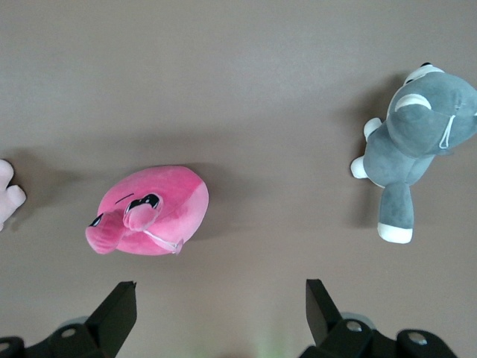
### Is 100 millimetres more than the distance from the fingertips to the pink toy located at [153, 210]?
no

